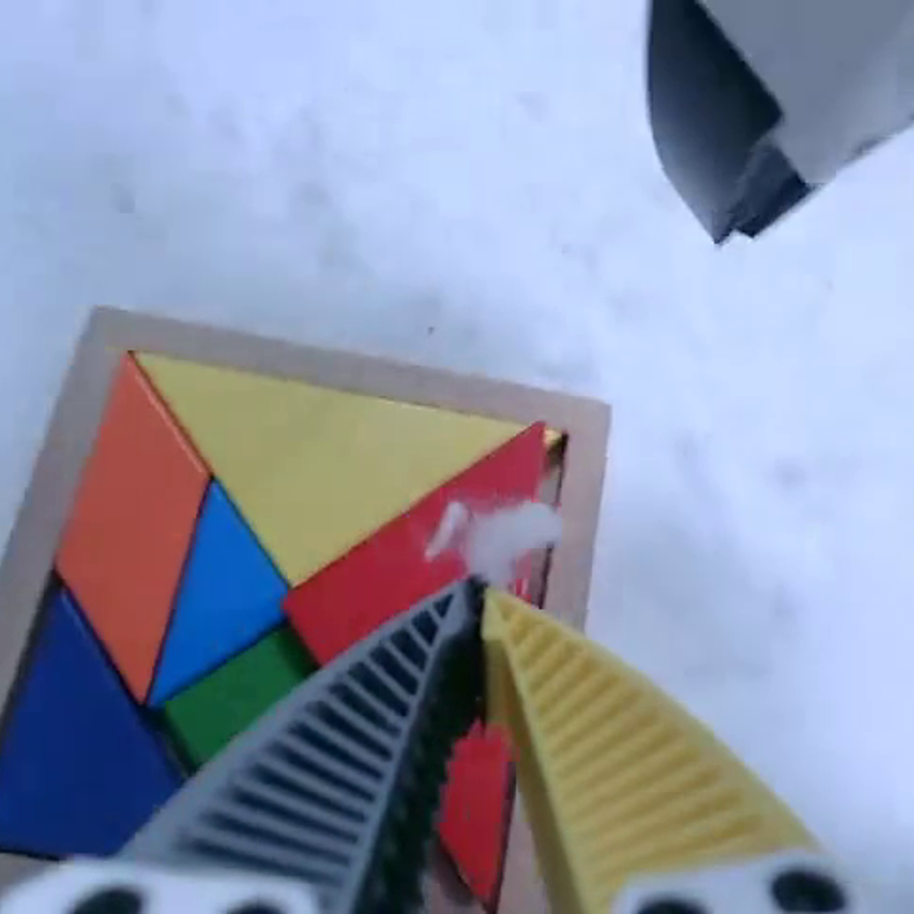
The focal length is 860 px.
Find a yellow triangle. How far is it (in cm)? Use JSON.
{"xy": [332, 459], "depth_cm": 18.7}
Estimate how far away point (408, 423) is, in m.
0.192
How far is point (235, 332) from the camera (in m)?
0.195
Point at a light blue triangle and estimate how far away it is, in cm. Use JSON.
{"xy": [218, 593], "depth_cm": 17.4}
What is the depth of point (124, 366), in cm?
18.9
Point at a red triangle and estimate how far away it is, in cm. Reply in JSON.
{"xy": [400, 574], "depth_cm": 18.0}
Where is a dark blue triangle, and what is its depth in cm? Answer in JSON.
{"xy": [65, 753], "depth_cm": 16.2}
